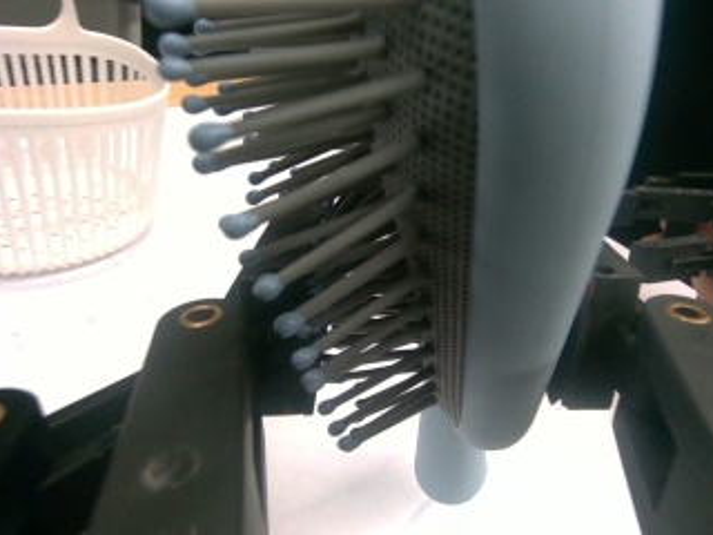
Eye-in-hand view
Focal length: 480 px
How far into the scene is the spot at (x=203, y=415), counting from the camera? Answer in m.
0.061
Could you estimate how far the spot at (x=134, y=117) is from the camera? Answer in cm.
24.2
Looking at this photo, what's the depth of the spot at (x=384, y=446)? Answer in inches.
9.3
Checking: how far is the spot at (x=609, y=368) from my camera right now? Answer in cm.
8.5
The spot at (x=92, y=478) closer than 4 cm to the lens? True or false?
false
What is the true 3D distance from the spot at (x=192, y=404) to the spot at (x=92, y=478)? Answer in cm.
1.9
